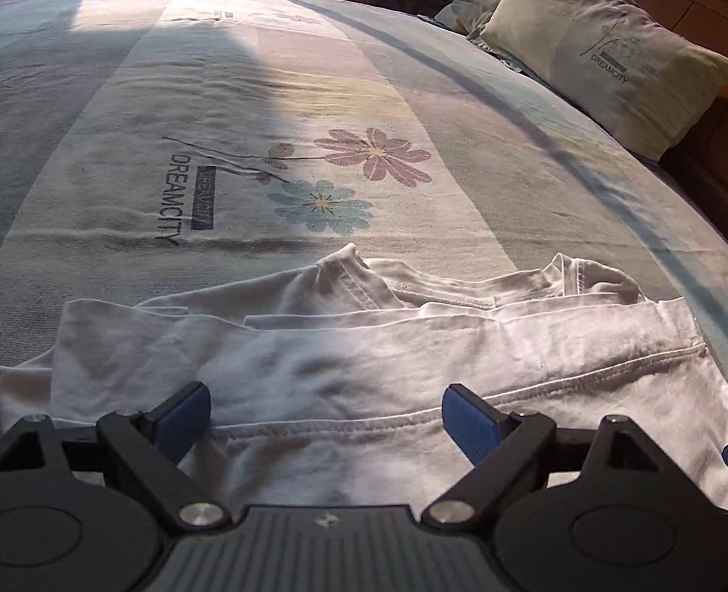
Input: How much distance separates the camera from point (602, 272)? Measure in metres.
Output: I'd estimate 0.309 metres.
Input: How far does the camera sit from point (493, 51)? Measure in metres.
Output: Point (493, 51) sits about 1.034 metres away.
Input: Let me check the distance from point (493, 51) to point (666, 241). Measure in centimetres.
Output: ~84.3 centimetres
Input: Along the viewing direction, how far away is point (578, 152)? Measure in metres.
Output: 0.563 metres, roughly.
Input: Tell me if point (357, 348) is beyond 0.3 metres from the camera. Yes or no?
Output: no
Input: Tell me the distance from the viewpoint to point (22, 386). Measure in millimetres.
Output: The camera is 131 millimetres from point (22, 386).
